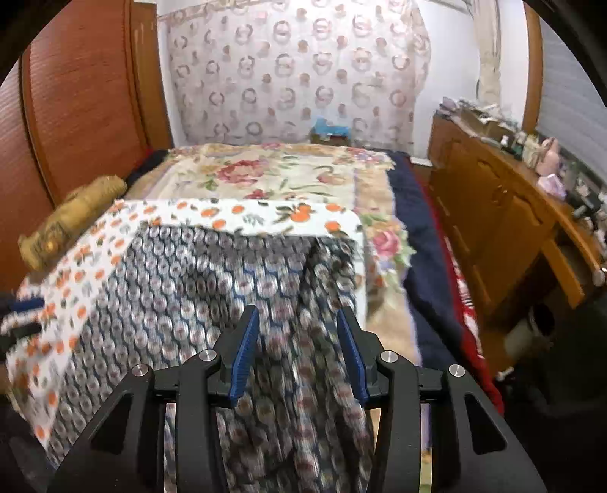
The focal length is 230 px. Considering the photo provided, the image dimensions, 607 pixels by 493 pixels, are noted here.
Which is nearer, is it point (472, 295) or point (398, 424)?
point (398, 424)

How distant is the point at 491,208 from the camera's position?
902 millimetres

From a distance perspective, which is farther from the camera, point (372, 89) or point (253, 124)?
point (253, 124)

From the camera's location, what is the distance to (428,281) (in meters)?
0.55

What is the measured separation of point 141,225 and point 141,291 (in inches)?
6.90

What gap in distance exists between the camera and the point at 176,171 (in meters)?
1.08

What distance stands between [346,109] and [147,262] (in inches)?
76.30

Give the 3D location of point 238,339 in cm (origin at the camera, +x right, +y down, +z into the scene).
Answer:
(-2.3, 3.4, 8.5)

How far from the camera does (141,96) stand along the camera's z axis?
3.018ft

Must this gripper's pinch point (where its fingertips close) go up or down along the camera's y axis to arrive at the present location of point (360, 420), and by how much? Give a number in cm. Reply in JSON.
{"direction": "down", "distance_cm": 7.6}

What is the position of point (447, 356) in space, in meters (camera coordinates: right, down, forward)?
(0.327, 0.230, 0.394)

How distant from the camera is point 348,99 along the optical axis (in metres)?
1.59

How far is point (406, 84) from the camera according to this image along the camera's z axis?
1.37 m

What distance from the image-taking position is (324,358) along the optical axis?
6.38 inches

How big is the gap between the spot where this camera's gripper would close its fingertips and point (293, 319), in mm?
65

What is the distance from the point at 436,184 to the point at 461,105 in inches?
29.02

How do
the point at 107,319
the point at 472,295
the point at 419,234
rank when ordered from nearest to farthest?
1. the point at 107,319
2. the point at 419,234
3. the point at 472,295

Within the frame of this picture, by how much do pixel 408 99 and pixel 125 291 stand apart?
2.10 meters

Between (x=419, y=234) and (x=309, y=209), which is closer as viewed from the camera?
(x=309, y=209)

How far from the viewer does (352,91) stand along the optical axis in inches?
60.73

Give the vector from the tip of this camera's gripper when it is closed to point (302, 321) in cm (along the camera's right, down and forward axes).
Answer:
(0.3, 2.1, 5.9)

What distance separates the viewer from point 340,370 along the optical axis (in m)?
0.15

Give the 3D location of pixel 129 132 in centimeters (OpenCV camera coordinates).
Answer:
(-96.4, -68.0, 94.2)

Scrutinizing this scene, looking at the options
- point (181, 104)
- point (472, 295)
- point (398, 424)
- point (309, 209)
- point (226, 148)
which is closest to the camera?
point (398, 424)

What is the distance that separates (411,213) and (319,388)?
2.578 ft

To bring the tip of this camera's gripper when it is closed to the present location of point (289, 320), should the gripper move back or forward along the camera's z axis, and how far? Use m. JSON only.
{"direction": "forward", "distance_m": 0.062}

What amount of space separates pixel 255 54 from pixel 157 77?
949 millimetres
